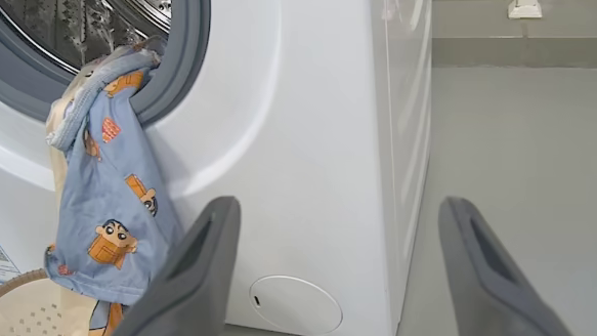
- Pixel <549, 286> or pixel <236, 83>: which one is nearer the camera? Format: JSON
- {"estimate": "pixel <236, 83>"}
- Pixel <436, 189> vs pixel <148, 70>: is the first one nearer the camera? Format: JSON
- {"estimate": false}
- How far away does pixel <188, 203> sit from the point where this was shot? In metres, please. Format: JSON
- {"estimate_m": 0.506}
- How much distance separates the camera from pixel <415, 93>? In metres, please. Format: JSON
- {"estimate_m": 0.600}
